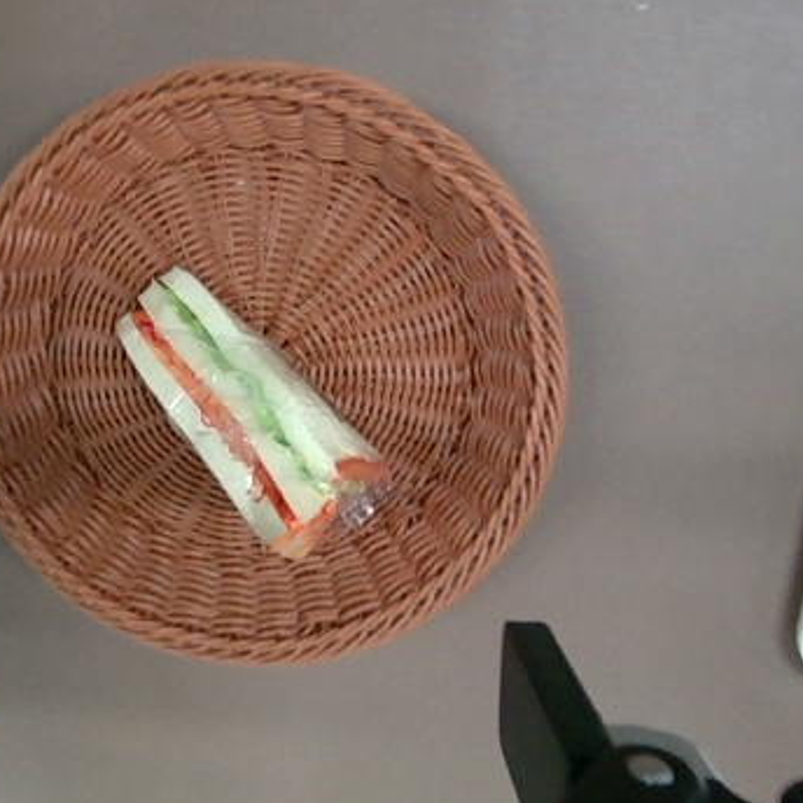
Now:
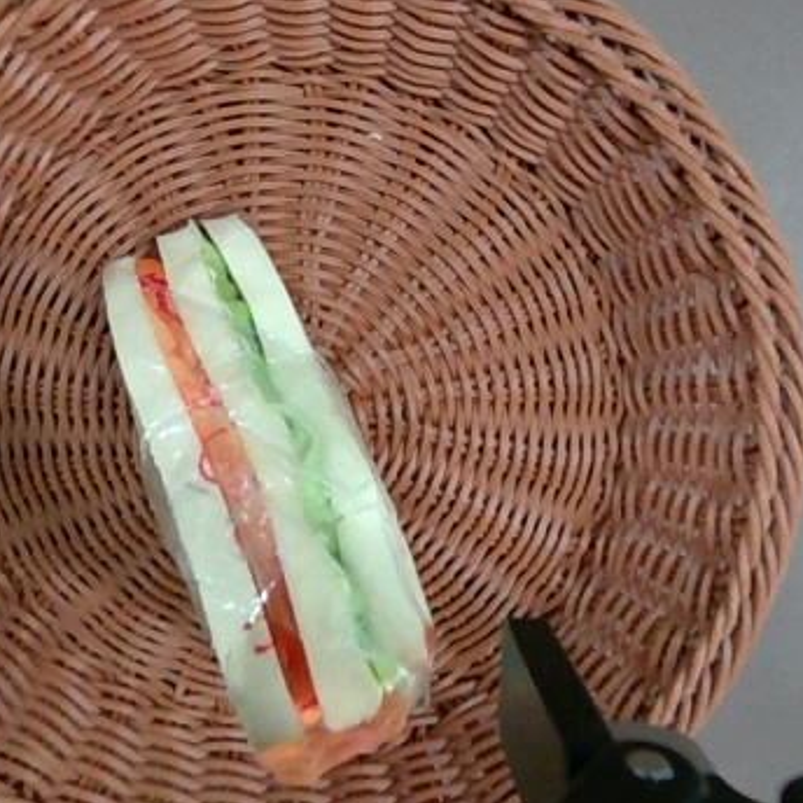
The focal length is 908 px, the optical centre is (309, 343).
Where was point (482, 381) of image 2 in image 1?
[362, 302]
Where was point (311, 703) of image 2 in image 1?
[292, 517]
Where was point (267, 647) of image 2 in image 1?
[261, 498]
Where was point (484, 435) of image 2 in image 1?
[377, 333]
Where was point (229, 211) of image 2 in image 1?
[174, 261]
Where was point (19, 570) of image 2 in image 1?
[143, 512]
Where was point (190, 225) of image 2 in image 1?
[152, 283]
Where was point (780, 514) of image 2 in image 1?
[546, 320]
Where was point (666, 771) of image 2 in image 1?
on the gripper
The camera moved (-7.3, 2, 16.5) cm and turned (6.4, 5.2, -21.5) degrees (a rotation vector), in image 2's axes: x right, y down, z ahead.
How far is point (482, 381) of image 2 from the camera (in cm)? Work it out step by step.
Same point in image 1: (362, 302)
Lens distortion: small
With the camera's turn undone = (362, 302) rotated by (-6.4, -5.2, 21.5) degrees = (274, 408)
Parallax in x = 274 - 482 = -208 px
Pixels from centre = 274 - 309 = -35 px
Depth = (focal length · move right - pixels from centre · move ahead) / parallax = (908 · (-7.3) - (-35) · 16.5) / (-208) = (-6628.4 - (-577.5)) / (-208) = -6050.9 / (-208) = 29.1 cm
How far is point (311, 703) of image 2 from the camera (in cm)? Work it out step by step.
Same point in image 1: (292, 517)
Lens distortion: small
With the camera's turn undone = (292, 517) rotated by (-6.4, -5.2, 21.5) degrees = (125, 590)
Parallax in x = 125 - 311 = -186 px
Pixels from centre = 125 - 309 = -184 px
Depth = (focal length · move right - pixels from centre · move ahead) / parallax = (908 · (-7.3) - (-184) · 16.5) / (-186) = (-6628.4 - (-3036)) / (-186) = -3592.4 / (-186) = 19.3 cm
